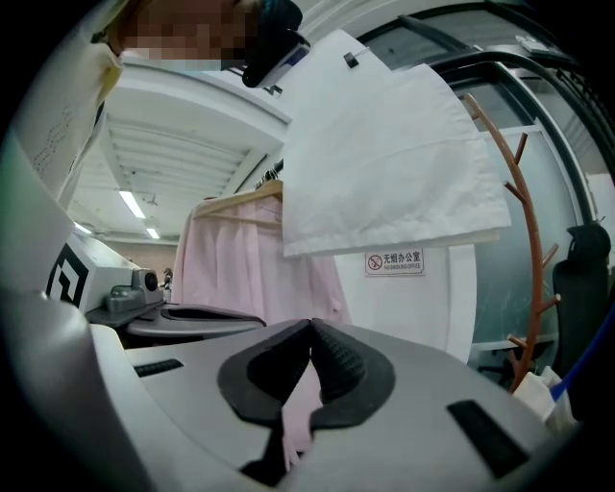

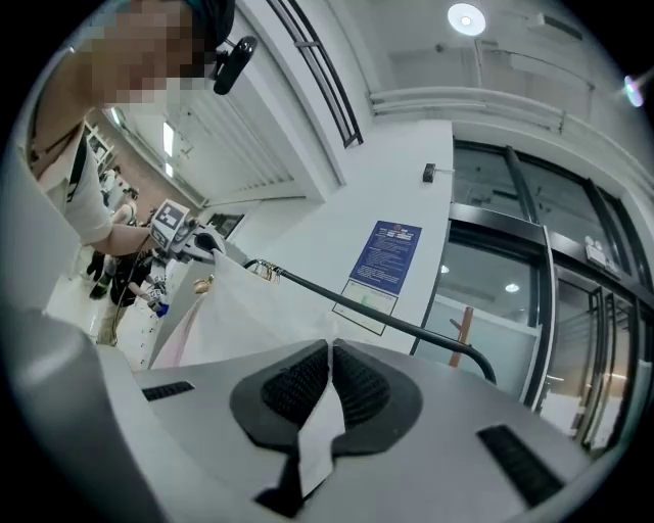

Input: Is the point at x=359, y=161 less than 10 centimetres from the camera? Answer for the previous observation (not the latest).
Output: no
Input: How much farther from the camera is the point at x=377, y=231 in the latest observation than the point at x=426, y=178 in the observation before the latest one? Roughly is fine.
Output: 83 centimetres
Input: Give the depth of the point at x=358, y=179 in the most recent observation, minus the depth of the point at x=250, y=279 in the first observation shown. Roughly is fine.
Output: 107 centimetres
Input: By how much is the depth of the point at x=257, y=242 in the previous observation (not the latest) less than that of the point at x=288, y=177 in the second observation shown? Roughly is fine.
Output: 141 centimetres
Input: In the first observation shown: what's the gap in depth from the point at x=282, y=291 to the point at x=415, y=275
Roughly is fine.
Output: 12 centimetres
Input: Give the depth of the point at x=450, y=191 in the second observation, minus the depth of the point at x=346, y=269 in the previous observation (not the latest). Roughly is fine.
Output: 18 centimetres
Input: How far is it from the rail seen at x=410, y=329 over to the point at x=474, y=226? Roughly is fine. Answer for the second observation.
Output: 122 centimetres
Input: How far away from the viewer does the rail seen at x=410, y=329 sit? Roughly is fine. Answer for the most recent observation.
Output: 31 centimetres
